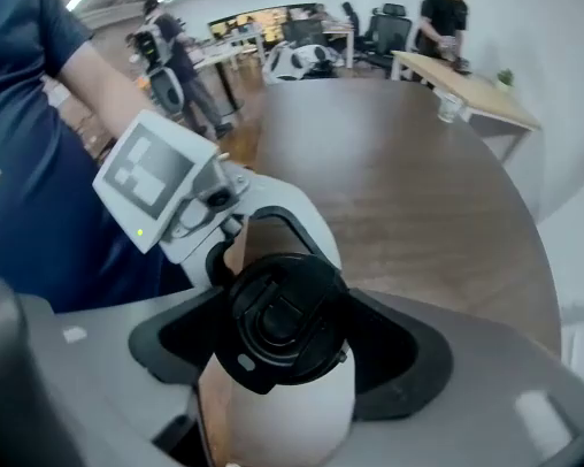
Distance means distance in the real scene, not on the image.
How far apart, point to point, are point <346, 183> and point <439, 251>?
23.4 cm.
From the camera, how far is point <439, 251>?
27.7 cm.
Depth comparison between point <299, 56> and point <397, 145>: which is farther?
Point <299, 56>.
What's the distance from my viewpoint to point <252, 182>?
13.7 cm.
